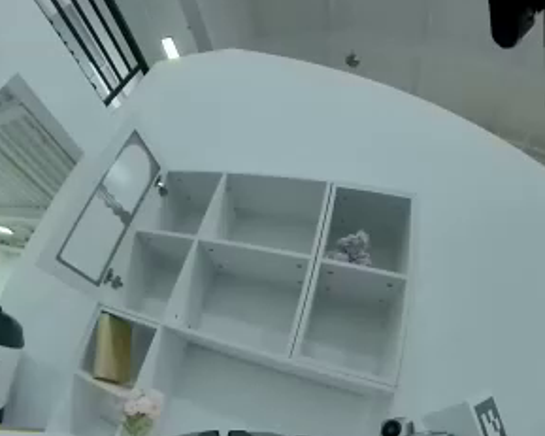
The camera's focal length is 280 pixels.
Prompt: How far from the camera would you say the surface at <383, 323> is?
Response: Approx. 37.4 inches

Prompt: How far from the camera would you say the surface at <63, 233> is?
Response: Approx. 29.1 inches

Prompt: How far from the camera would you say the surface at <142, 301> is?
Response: Approx. 44.0 inches

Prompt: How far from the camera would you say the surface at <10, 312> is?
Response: Approx. 48.2 inches

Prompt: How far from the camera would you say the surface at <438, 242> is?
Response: Approx. 45.2 inches

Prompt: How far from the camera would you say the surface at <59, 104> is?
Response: Approx. 69.0 inches

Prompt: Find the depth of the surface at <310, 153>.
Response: Approx. 61.3 inches

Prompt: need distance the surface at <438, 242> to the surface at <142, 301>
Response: Approx. 50.8 inches

